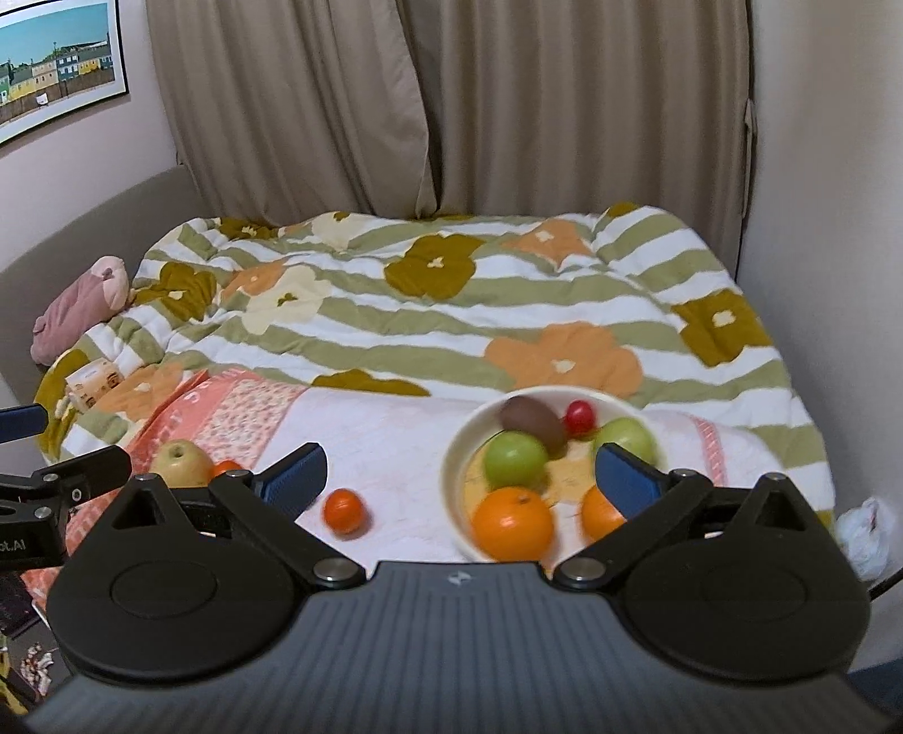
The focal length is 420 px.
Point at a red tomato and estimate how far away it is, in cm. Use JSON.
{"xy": [581, 416], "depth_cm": 37.3}
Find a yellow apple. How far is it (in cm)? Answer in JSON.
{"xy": [183, 464], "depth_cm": 33.3}
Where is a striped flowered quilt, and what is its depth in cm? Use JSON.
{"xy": [619, 301], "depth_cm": 81.7}
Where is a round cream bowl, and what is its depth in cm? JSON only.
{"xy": [484, 424], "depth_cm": 39.0}
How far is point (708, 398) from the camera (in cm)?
60.7
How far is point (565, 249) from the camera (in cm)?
109.6
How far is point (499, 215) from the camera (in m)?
1.373
